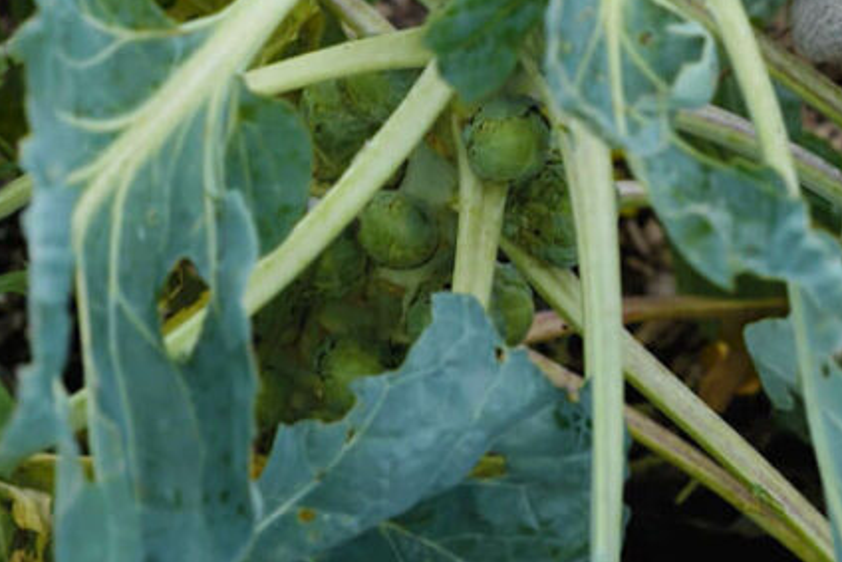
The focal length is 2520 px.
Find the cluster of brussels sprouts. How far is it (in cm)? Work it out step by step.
Position in the image: (402, 249)
Opposite edges: (259, 416), (529, 98)
Size in pixels = √((529 − 259)² + (416 − 98)²) = 417 px
Actual size ≈ 12.5 cm
Depth = focal length × actual size ÷ size in pixels = 2520 × 12.5 ÷ 417 = 75.5 cm
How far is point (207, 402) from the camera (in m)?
0.600
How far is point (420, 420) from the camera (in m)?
0.640
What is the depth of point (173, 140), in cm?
61.8
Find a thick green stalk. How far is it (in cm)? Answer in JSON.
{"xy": [586, 143], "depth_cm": 68.3}
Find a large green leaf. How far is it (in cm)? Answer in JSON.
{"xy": [120, 269], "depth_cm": 60.3}
